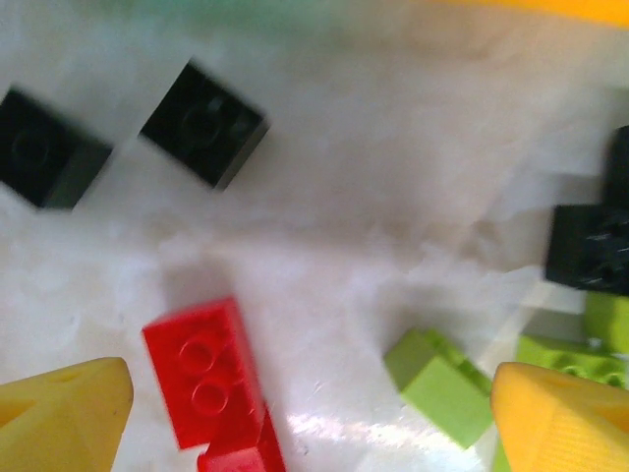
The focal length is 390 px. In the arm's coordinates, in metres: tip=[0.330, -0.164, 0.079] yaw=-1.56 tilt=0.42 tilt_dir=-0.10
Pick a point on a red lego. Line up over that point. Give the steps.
Red lego: pixel (198, 344)
Going straight down, the gripper lands at: (303, 315)
Error right in the picture: about -0.038 m
Error up in the picture: about -0.006 m
Picture right, in the arm's axes = (cos(yaw), sin(yaw)) = (cos(-1.56), sin(-1.56)) = (0.011, -1.000)
Picture up, in the arm's axes = (-sin(yaw), cos(yaw)) = (1.000, 0.011)
Move = error right * picture right + error up * picture up = -0.038 * (0.011, -1.000) + (-0.006) * (1.000, 0.011) = (-0.006, 0.038) m
New position = tip + move = (0.330, -0.164) + (-0.006, 0.038) = (0.324, -0.126) m
Distance to move = sqrt((-0.006)^2 + 0.038^2) = 0.038 m
Lined up before the move (within 0.02 m)? 0.038 >= 0.02, so no
